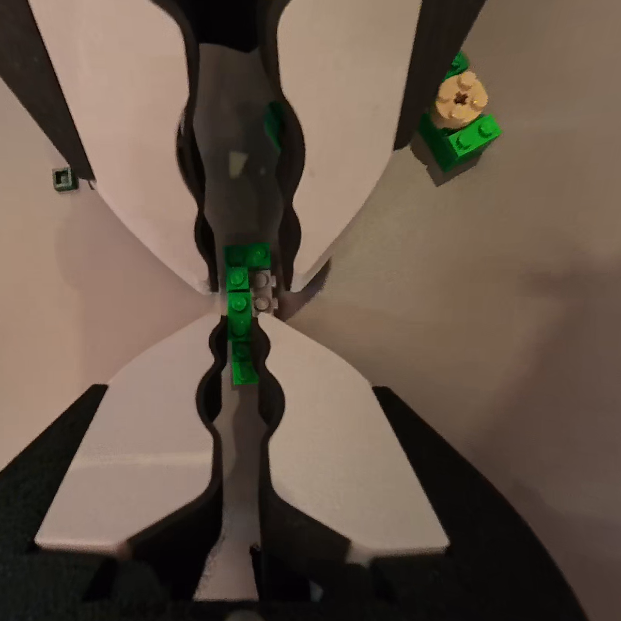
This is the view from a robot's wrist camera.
Report the point-to-point distance between the spot at pixel (140,531) and the spot at pixel (360,45).
A: 9.5 cm
B: 1.2 cm
C: 2.4 cm
D: 4.8 cm
-> A
Report the point-to-point distance between the spot at pixel (392,202) and the spot at pixel (403,136).
A: 2.0 cm
B: 6.4 cm
C: 1.1 cm
D: 3.5 cm
-> B
Report the point-to-point distance between the spot at pixel (262,585) and the spot at pixel (206,400).
A: 9.3 cm
B: 16.3 cm
-> A
What's the camera's distance to the spot at pixel (140,531)?
A: 9.9 cm
B: 5.8 cm
-> B
Does the gap between the lens and the spot at pixel (403,136) exceed 19 cm?
A: Yes
B: No
-> B
